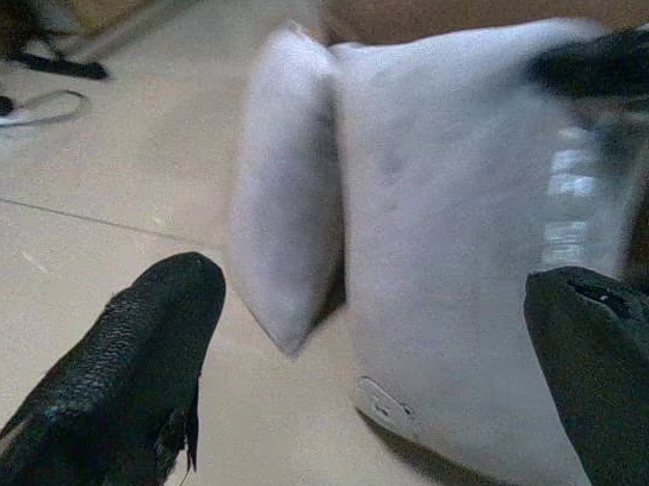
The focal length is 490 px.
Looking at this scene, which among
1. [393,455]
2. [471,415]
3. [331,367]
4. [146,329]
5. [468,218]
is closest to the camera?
[146,329]

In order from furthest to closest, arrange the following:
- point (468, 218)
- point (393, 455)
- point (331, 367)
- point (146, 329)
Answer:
point (331, 367) → point (393, 455) → point (468, 218) → point (146, 329)

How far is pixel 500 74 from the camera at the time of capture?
12.60 inches

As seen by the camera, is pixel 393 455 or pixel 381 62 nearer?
pixel 381 62

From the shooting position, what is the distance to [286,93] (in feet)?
1.83

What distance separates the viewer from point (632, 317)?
7.2cm

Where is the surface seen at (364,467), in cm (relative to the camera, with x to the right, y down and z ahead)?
(4.9, 27.4, 59.1)

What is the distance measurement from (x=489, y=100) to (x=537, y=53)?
4.1 centimetres

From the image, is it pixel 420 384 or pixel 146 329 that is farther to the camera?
pixel 420 384

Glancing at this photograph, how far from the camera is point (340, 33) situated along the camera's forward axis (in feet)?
1.95

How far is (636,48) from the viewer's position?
245 millimetres

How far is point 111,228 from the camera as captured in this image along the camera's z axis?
958 mm

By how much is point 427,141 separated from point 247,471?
0.47m

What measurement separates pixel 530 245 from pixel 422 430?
0.796 ft

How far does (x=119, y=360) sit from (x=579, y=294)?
0.242ft

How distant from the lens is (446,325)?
0.41m

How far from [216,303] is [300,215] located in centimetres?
51.0

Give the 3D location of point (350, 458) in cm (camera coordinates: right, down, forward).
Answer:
(3.3, 26.7, 60.0)

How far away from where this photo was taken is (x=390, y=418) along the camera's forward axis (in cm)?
52.9

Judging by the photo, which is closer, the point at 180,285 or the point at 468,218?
the point at 180,285

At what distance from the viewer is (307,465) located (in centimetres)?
60.2

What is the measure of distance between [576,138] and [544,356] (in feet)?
0.84

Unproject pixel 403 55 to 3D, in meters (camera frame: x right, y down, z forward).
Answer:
(0.061, -0.144, 0.370)
